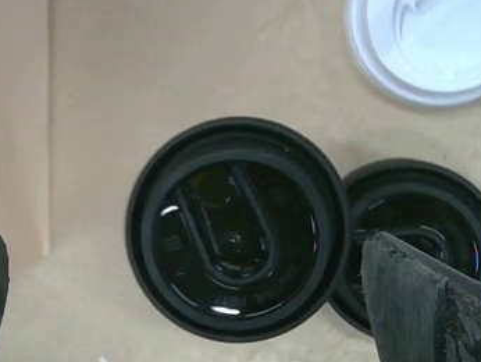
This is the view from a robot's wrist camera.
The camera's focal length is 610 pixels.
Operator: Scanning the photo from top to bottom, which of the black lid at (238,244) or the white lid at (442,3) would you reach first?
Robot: The white lid.
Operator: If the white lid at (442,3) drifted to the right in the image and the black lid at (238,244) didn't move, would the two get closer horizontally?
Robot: No.
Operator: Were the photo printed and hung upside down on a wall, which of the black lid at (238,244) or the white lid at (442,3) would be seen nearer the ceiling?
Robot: The black lid.
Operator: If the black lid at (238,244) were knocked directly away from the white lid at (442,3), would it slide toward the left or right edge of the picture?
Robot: Left.
